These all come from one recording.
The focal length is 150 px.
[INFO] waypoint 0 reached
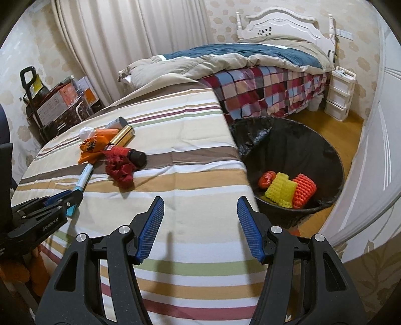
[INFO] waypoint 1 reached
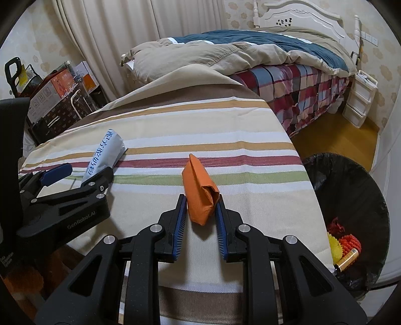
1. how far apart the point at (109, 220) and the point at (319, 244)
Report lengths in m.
Just about 0.19 m.
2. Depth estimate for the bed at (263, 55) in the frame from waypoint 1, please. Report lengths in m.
I'd say 0.33 m.
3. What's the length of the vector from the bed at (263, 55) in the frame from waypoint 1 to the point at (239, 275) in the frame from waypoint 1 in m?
It's about 0.47 m.
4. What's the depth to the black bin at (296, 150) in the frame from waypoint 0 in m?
Roughly 0.34 m.
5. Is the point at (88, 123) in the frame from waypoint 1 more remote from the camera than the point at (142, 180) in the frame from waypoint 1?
Yes.
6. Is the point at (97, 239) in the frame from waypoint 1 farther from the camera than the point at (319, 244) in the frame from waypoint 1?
Yes.
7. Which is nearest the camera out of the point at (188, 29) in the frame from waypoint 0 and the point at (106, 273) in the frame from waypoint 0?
The point at (106, 273) in the frame from waypoint 0 is nearer the lens.
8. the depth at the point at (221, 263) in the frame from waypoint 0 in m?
The depth is 0.10 m.
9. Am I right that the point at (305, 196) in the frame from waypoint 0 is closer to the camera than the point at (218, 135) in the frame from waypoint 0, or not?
No.
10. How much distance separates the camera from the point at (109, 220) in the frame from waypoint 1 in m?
Approximately 0.13 m.
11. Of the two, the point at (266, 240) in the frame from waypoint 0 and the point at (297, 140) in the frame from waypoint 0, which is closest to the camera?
The nearer one is the point at (266, 240) in the frame from waypoint 0.
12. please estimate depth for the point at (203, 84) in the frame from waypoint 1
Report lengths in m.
It's about 0.24 m away.
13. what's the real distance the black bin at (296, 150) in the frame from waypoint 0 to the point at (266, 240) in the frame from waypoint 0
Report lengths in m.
Looks like 0.34 m.
